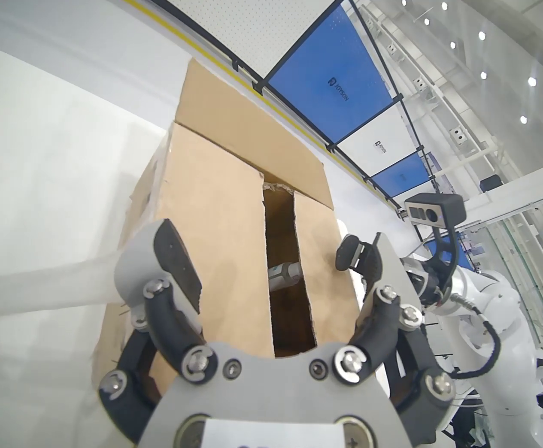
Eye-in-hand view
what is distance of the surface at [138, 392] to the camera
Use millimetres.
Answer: approx. 65 mm
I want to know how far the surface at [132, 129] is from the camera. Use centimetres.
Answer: approx. 33.9 cm
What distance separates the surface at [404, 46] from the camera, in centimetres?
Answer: approx. 431.8 cm
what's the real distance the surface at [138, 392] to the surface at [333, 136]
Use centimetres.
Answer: approx. 318.5 cm
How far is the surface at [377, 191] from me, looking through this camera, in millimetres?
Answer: approx. 4038 mm
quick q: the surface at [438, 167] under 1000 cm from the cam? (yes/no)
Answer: yes
